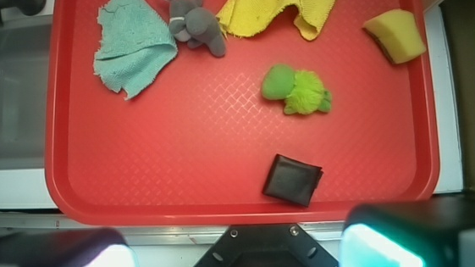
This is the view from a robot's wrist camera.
Prompt: For a 3 cm opening, is the small black box @ [292, 180] narrow enough? Write 1 for yes and 0 for no.
Response: 0

Prompt: What does the blue cloth @ [131, 41] measure across? Measure in centimeters.
Response: 9.4 cm

Prompt: Ignore everything else; how wide is the yellow sponge @ [394, 34]? Measure in centimeters.
Response: 4.2 cm

Prompt: Compute the depth of the grey plush bunny @ [195, 22] in camera coordinates. Measure in centimeters.
Response: 26.3 cm

Prompt: Between the blue cloth @ [131, 41] and the red tray @ [240, 194], what's the distance? Measure in centimeters.
Response: 20.3 cm

